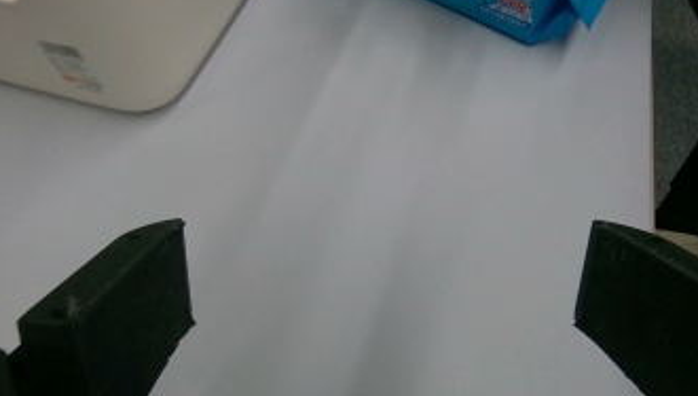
Guess how far pixel (584, 189) is from the lens. I need it in centimetres.
=> 27.7
Please compare pixel (553, 388) and pixel (508, 164) and say which is nearer to the camera.
=> pixel (553, 388)
please estimate depth for pixel (17, 73)
I need it in centimetres.
=> 28.1
Work out how far pixel (572, 191) is from the camera's viewpoint. I need it in centimetres.
=> 27.6
From this vantage point, how far off is pixel (409, 284) (centimetres)?
=> 24.5
What's the camera depth reading for pixel (428, 299) (centimetres)?
=> 24.1
